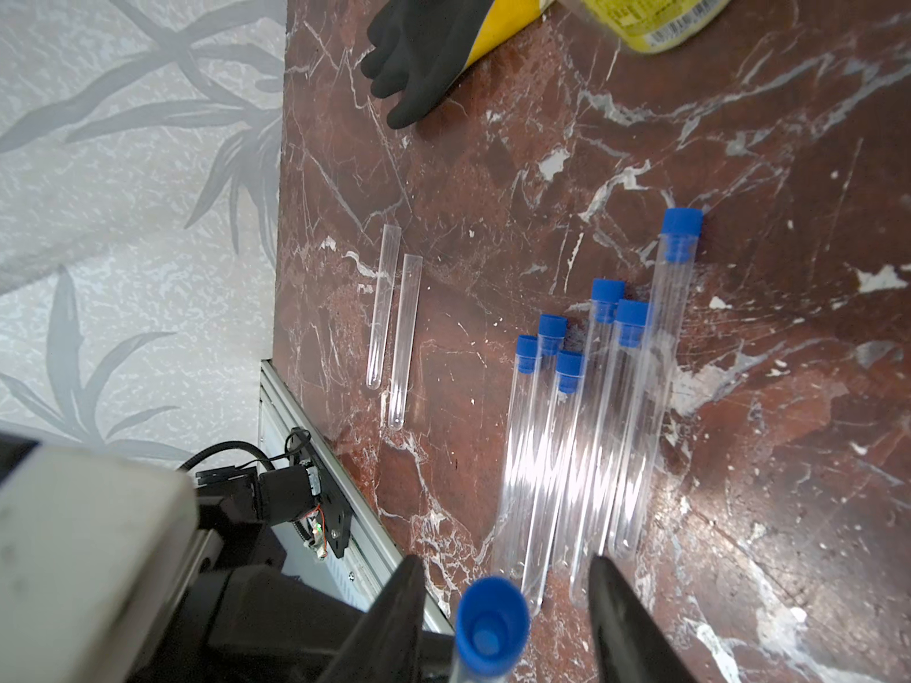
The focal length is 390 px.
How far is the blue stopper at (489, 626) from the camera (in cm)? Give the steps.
True size ≈ 1.6 cm
Endpoints: (456, 625), (529, 628)
Apparent size = sqrt((529 - 456)^2 + (628 - 625)^2) = 73 px
Depth = focal length * true size / apparent size = 390 * 1.6 / 73 = 8.5 cm
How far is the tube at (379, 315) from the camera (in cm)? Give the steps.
True size ≈ 15.4 cm
Endpoints: (370, 388), (392, 225)
Apparent size = sqrt((392 - 370)^2 + (388 - 225)^2) = 164 px
Depth = focal length * true size / apparent size = 390 * 15.4 / 164 = 36.6 cm
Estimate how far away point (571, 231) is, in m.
0.219
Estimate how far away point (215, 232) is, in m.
0.619
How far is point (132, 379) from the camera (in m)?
0.612
